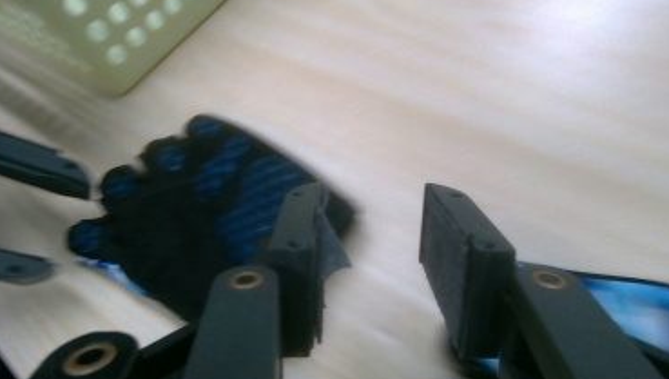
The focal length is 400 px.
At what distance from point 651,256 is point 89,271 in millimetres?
225

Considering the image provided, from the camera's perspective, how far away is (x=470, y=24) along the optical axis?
0.684ft

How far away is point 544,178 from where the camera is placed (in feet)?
0.515

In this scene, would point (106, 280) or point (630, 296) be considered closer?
point (630, 296)

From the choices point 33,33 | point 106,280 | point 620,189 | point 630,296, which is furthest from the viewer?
point 33,33

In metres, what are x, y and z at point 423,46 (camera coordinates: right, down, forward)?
(0.047, -0.076, 0.207)

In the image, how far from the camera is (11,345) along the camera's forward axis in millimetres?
167

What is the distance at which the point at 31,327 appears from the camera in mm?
169

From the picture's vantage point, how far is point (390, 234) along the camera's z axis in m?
0.158

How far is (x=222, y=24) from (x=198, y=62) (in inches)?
1.34

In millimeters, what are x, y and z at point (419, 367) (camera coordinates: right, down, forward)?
(29, 60, 132)

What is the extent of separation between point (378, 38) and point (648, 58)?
127 mm

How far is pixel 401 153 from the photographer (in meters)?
0.176

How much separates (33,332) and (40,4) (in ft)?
0.477

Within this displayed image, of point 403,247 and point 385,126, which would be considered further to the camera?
point 385,126

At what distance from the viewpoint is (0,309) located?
17.7 centimetres

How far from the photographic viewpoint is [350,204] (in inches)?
6.62

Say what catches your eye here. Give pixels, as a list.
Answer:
- glove (198, 216)
